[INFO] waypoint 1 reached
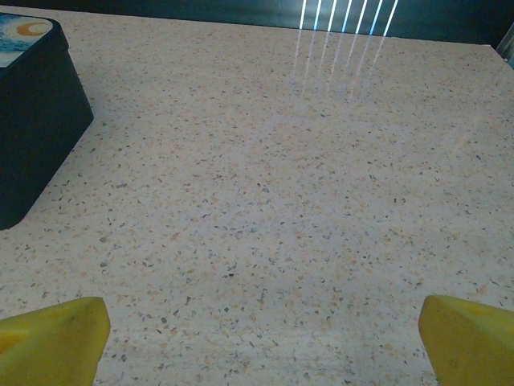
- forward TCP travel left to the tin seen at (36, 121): 0.130 m.
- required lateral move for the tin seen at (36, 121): Left.
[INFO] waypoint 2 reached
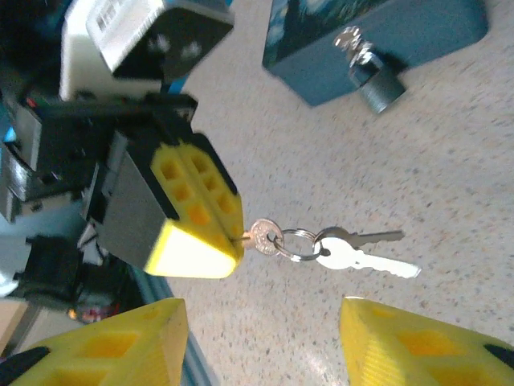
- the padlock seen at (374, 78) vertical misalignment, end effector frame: Up by 0.044 m.
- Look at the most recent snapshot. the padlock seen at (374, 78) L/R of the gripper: Right.
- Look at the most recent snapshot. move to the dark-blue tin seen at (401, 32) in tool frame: Right by 0.108 m / up by 0.079 m / forward by 0.201 m.
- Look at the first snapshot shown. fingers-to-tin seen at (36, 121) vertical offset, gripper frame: Up by 0.027 m.
